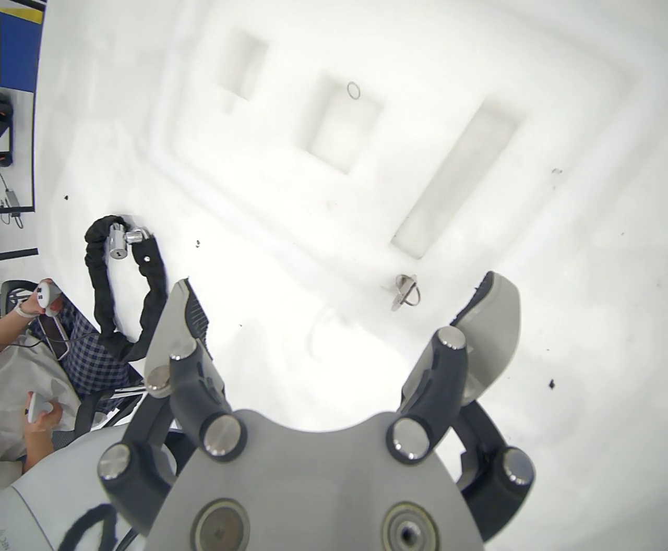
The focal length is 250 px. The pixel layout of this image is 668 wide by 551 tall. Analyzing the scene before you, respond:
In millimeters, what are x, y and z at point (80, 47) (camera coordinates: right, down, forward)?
(-338, -304, 301)

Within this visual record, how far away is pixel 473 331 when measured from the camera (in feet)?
0.271

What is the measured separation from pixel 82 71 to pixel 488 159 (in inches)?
20.02

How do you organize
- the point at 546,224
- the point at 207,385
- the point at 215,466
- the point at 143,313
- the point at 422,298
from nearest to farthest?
1. the point at 215,466
2. the point at 207,385
3. the point at 546,224
4. the point at 422,298
5. the point at 143,313

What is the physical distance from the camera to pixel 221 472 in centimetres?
5.3

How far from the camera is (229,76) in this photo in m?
0.191

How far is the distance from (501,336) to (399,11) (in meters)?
0.181

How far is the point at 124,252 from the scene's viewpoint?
29.5 cm

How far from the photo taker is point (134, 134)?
0.291 metres

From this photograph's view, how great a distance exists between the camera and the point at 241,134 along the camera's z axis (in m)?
0.196

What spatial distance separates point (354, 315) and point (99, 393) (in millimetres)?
814

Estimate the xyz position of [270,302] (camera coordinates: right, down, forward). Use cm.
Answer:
(-5.8, 3.8, 26.1)

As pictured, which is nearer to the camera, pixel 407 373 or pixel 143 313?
pixel 407 373

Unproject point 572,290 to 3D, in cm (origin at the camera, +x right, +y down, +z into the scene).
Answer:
(16.3, 1.6, 15.1)

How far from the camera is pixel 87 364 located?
0.630 metres

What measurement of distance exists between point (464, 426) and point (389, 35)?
0.201m

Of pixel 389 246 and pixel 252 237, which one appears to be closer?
pixel 389 246

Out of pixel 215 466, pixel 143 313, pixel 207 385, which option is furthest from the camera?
pixel 143 313

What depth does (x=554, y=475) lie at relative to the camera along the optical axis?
176 mm

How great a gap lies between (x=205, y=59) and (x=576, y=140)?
0.262 m

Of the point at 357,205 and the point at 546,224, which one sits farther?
the point at 357,205

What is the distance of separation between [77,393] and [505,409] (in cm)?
99.2

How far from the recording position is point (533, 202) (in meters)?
0.126
